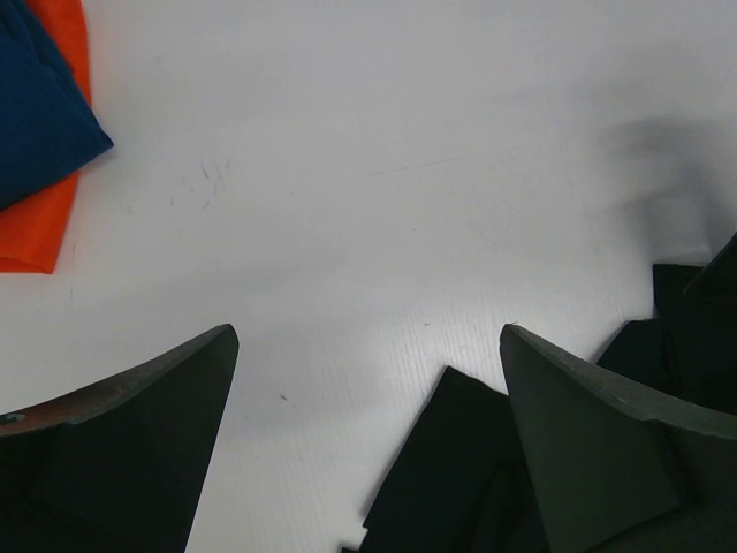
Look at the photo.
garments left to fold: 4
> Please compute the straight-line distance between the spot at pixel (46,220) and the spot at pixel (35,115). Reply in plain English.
Close to 8.0 cm.
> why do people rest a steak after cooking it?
so it keeps its juices
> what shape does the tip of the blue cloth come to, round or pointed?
pointed
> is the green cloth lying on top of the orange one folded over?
the cloth on top of the orange one is actually blue, not green.
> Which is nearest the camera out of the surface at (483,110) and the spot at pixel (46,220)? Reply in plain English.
The spot at pixel (46,220), I think.
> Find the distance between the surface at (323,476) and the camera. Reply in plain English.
36.5 cm or so.
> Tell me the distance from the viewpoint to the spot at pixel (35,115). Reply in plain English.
Its depth is about 32.9 cm.
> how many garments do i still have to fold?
you still have 4 garments left to fold.
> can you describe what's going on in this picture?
two dark gripper fingers reach in over a pale, lightly scuffed surface. blue and orange cloth sits in the top left corner, and some black fabric is bunched up at the lower right.
